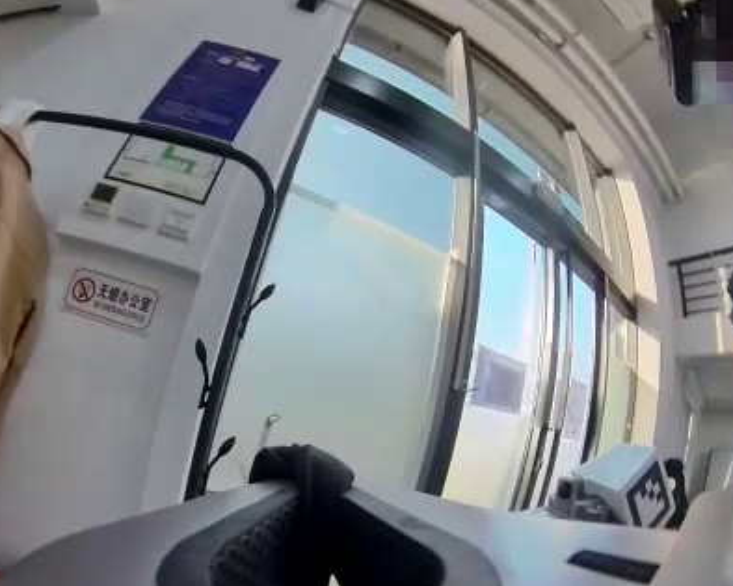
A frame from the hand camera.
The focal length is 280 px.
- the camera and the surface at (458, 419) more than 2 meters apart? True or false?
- False.
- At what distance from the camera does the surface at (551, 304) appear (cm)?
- The surface at (551, 304) sits 175 centimeters from the camera.
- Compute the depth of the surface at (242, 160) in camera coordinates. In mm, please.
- From the viewpoint of this photo, the surface at (242, 160) is 545 millimeters away.
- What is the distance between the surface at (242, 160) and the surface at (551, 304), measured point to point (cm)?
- As the crow flies, the surface at (242, 160) to the surface at (551, 304) is 193 centimeters.
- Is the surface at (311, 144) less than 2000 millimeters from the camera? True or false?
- True.
